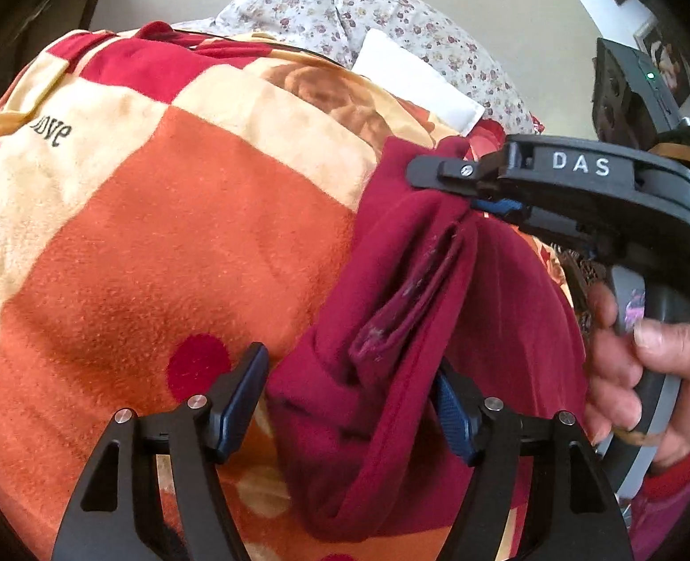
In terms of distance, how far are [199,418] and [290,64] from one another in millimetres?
306

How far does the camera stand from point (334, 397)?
0.10 meters

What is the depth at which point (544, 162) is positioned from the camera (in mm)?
65

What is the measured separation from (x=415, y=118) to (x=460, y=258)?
0.36 meters

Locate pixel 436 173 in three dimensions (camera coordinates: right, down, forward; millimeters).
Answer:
(47, -55, 128)

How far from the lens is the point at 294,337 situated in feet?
0.43

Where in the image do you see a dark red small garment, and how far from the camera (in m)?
(391, 312), 0.102 m

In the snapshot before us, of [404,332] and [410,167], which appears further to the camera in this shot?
[410,167]

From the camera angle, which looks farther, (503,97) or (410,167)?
(503,97)

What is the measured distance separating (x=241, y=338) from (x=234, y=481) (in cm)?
6.5

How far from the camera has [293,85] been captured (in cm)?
21.2

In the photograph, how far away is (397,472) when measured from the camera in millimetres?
81

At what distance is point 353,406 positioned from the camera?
0.10 meters

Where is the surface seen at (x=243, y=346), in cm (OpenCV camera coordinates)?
(-4.6, 3.0, 11.6)

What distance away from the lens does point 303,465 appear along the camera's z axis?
9.9cm

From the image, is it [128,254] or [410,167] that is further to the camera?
[410,167]

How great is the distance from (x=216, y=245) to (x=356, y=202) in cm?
9.0

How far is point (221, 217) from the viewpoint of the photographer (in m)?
0.13
